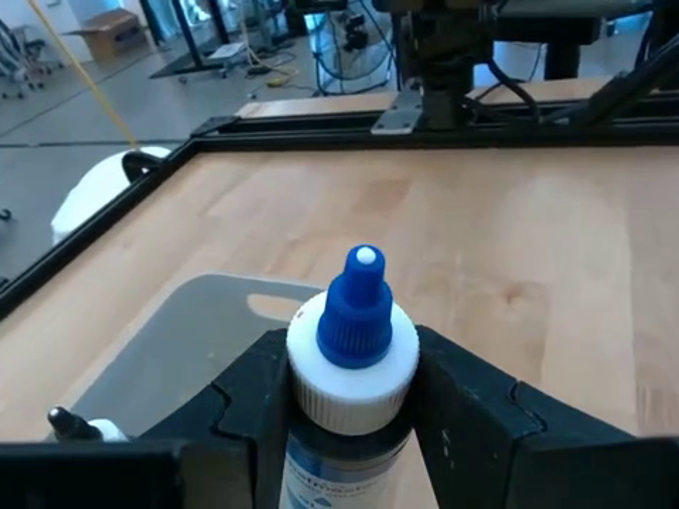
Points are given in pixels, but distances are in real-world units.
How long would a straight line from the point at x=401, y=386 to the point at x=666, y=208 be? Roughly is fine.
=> Looks like 15 inches.
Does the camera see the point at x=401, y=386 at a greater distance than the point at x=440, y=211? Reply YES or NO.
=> NO
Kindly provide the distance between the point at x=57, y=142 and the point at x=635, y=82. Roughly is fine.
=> My estimate is 173 inches.
